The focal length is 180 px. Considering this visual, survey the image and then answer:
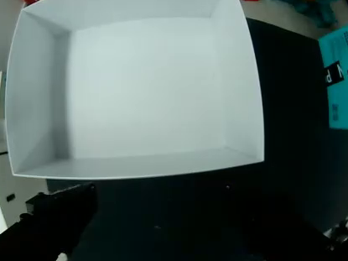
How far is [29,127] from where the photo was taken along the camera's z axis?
23.4 centimetres

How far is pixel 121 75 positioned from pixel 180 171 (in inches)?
8.76

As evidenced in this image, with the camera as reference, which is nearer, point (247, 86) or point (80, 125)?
point (247, 86)

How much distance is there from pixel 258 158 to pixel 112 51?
329 millimetres

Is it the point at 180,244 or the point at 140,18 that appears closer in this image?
the point at 140,18

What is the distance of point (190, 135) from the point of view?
1.135 feet

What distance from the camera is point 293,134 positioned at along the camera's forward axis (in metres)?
0.373

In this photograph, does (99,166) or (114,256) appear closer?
(99,166)

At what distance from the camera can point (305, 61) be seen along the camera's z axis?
1.218 ft

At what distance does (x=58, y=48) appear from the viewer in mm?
311

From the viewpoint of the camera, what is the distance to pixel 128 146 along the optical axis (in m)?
0.336

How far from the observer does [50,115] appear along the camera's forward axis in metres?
0.312

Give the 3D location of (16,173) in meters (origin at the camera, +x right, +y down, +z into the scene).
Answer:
(-0.241, 0.070, 0.187)

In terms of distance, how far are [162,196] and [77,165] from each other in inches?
7.15

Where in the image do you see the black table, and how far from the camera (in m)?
(280, 129), 0.368 m

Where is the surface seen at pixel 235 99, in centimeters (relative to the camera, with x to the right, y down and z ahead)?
(10.6, -5.2, 28.6)

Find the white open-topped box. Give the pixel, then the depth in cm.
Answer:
[139, 86], 33.2 cm

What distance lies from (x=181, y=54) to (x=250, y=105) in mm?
180

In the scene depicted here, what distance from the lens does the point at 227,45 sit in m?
0.283
